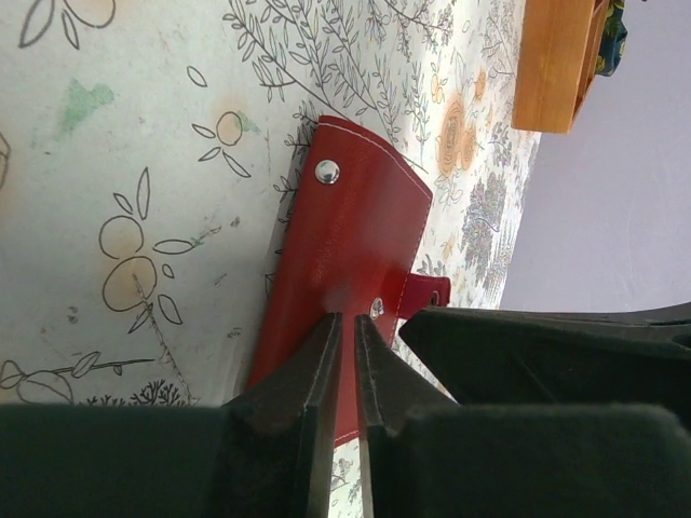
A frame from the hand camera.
How far away does the surface at (667, 166) sit from the point where this was shot? Answer: 57.7 centimeters, roughly.
How far away does the surface at (271, 182) sit from the point where this was shot? Answer: 12.9 centimeters, roughly.
How far away does the surface at (8, 336) sit from the point where this was shot? Answer: 7.6 centimeters, roughly.
